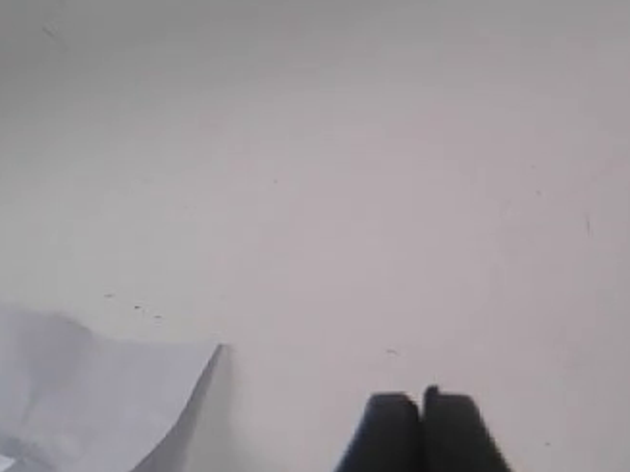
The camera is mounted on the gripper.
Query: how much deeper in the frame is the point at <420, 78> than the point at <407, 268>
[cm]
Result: 9.7
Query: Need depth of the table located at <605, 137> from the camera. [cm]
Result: 50.4
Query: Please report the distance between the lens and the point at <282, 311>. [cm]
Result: 44.7
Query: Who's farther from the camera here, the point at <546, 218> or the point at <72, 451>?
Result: point at <546, 218>
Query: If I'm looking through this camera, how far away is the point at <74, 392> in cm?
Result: 42.1
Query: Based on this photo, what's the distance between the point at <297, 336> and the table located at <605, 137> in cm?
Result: 20.5
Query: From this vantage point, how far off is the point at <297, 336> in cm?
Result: 43.6
